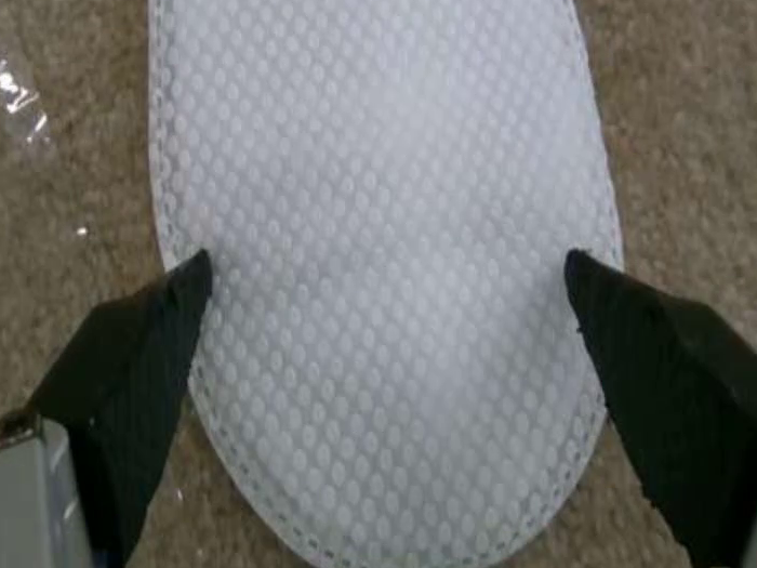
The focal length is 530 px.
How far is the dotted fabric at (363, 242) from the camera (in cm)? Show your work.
Real size ≈ 12.0 cm
Edges: (160, 242), (619, 242)
Size in the image = 619 - 160 = 459 px
Depth = focal length · real size / size in the image = 530 · 12.0 / 459 = 13.9 cm
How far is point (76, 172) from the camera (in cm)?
13.0
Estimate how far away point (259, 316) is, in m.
0.134
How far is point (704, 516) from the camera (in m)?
0.087
